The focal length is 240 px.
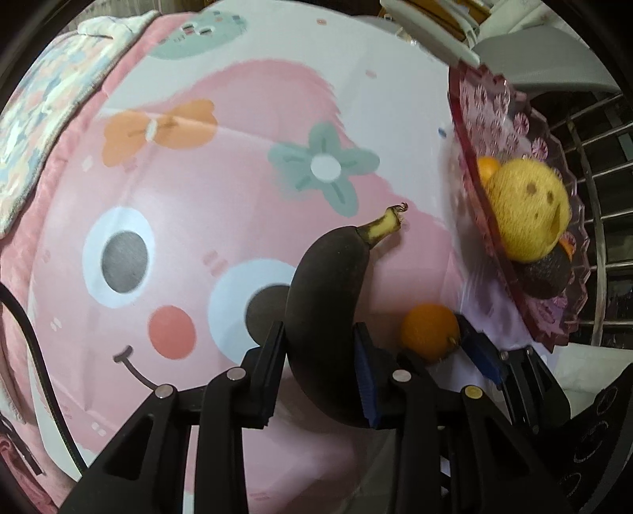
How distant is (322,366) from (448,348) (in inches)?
2.97

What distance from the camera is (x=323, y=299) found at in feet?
0.339

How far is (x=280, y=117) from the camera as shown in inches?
5.97

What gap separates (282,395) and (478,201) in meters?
0.159

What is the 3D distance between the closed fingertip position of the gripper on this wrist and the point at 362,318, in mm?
37

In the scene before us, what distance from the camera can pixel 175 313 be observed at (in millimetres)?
128

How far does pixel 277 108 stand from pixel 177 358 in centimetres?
18.6

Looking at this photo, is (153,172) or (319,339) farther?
(153,172)

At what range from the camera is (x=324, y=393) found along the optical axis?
0.106 meters

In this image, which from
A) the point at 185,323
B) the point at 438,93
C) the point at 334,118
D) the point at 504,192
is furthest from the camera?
the point at 438,93

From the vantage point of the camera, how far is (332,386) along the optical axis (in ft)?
0.342

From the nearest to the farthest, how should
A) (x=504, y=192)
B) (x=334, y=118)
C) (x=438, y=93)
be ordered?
(x=504, y=192)
(x=334, y=118)
(x=438, y=93)

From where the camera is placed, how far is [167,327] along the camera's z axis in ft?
0.415

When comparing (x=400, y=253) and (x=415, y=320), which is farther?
(x=400, y=253)

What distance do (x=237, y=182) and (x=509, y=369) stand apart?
215 millimetres

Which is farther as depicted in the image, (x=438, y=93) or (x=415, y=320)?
(x=438, y=93)

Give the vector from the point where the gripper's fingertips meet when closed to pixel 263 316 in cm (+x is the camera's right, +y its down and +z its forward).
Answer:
(-3.0, -0.6, 0.9)

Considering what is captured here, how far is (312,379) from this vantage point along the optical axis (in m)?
0.106

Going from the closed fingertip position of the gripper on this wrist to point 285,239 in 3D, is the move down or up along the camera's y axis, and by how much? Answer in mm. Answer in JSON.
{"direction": "up", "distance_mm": 52}

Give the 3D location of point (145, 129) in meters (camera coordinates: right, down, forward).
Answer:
(-0.129, -0.105, 0.129)

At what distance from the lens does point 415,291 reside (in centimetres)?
16.2

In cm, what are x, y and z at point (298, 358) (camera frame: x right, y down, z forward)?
(-0.7, 4.1, 10.6)

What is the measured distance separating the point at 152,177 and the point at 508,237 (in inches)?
8.79

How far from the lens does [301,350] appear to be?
0.342ft

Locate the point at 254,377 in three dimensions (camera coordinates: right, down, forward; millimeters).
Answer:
(-21, 38, 77)

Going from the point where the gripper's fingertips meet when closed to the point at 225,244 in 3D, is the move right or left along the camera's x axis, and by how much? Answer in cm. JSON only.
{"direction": "left", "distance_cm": 5.3}

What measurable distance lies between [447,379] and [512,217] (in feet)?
0.445
